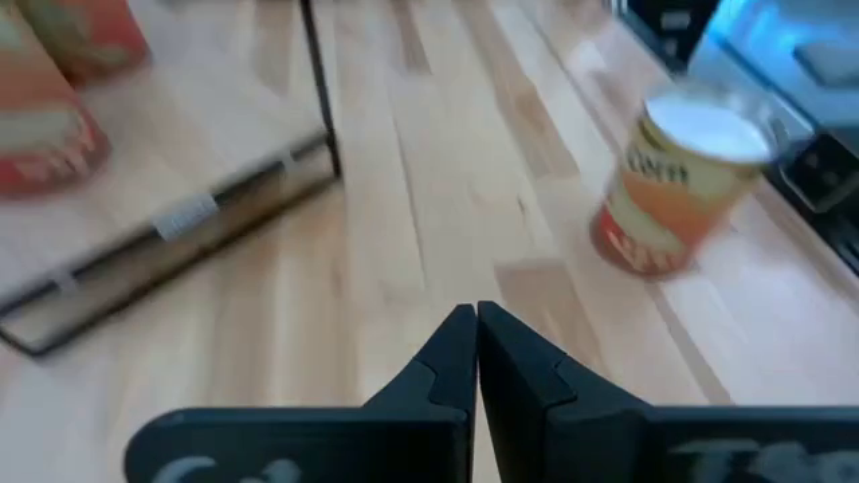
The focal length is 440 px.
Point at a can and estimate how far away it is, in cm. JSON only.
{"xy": [708, 134], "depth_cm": 21.0}
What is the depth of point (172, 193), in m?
0.241
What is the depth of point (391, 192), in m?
0.313
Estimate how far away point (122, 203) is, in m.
0.236
